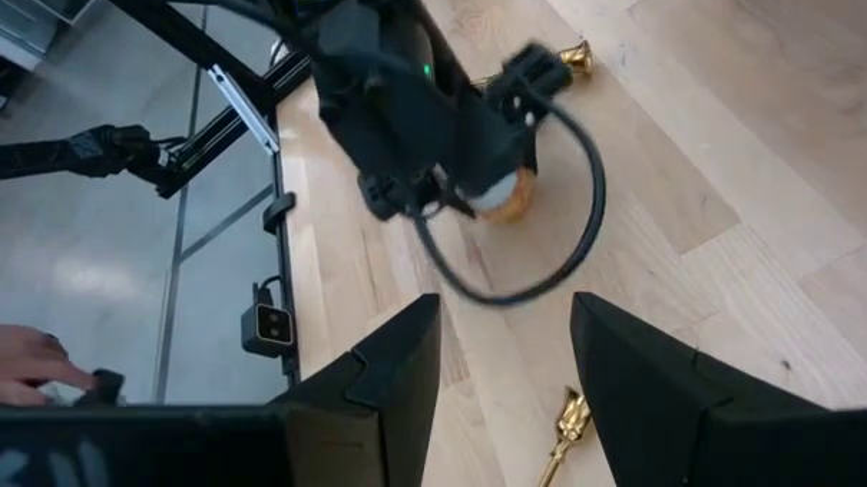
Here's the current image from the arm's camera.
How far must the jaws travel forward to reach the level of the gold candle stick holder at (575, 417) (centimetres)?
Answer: 16.2cm or so.
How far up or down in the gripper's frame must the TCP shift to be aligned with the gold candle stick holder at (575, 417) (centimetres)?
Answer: You'd move 18.0cm down.
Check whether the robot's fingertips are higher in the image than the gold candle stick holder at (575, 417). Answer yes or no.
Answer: Yes.
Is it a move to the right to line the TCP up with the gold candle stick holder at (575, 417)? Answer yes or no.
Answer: yes
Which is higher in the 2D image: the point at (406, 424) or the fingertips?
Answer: In the 2D image, the fingertips appear higher than the point at (406, 424).
